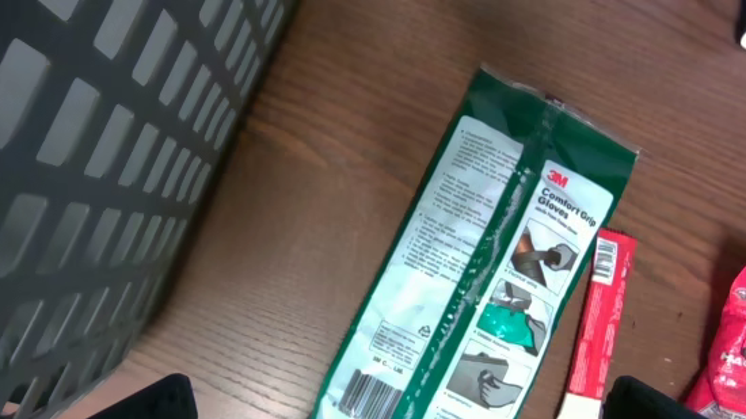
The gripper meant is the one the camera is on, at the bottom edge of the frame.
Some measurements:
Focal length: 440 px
How much space is there between your fingertips and the barcode at (370,397)?
(a) 467 mm
(b) 219 mm
b
What is the distance between the camera and the green packet at (427,381)?
(a) 305 mm
(b) 205 mm
a
Determine the left-right offset of the green packet at (427,381) from the fingertips.
(a) 22 mm left
(b) 22 mm right
b
